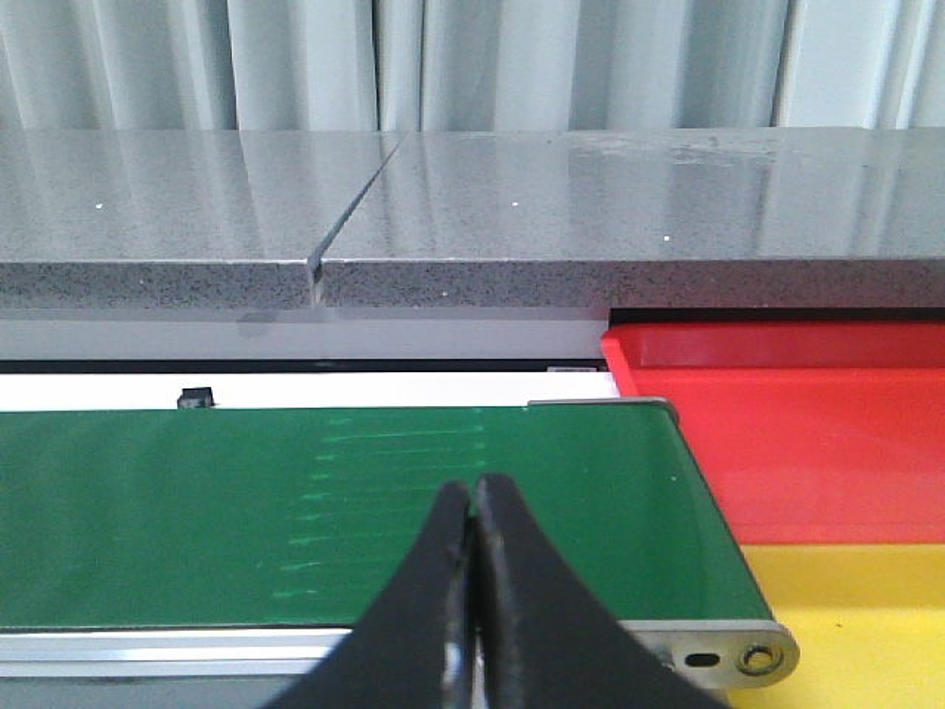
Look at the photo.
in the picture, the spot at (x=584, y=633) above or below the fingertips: Below.
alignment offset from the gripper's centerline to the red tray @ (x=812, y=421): Right by 23 centimetres, then down by 15 centimetres.
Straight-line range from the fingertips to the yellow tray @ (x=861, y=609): 29 centimetres.
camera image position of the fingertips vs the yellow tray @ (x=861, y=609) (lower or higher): Higher.
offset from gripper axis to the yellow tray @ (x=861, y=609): Right by 17 centimetres, then down by 16 centimetres.
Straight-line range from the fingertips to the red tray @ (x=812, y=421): 43 centimetres.
